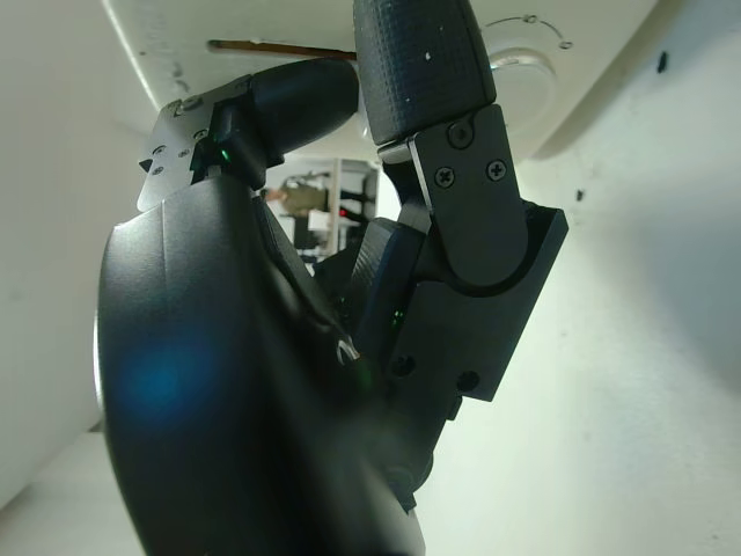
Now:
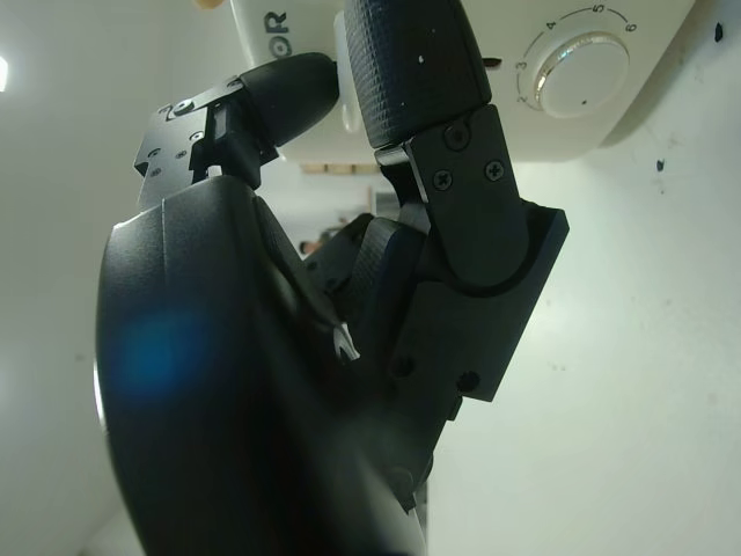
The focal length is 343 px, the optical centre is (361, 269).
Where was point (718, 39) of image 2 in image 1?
[660, 70]
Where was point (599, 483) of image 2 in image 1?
[490, 475]
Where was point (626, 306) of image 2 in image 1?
[530, 325]
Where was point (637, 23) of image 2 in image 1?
[572, 41]
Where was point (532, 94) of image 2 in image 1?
hidden
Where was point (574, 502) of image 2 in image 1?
[470, 484]
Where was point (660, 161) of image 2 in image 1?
[580, 191]
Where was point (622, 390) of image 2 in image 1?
[517, 401]
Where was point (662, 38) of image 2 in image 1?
[600, 60]
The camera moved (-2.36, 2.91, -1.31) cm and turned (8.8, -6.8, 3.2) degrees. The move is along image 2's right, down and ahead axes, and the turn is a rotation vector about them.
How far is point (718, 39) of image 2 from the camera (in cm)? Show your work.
Match in image 1: (660, 70)
Lens distortion: too large to triangulate
Estimated depth ≈ 11.3 cm
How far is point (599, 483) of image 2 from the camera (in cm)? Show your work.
Match in image 1: (490, 475)
Lens distortion: small
Without the rotation = (490, 475) rotated by (-8.8, 6.8, -3.2) degrees = (573, 560)
Parallax in y = 560 − 483 = 77 px
Pixels from centre = 560 − 269 = 291 px
Depth = (focal length × move down − pixels from centre × move ahead) / parallax = (343 × 2.91 − 291 × (-1.31)) / 77 = (998.13 − (-381.21)) / 77 = 1379.34 / 77 = 17.9 cm
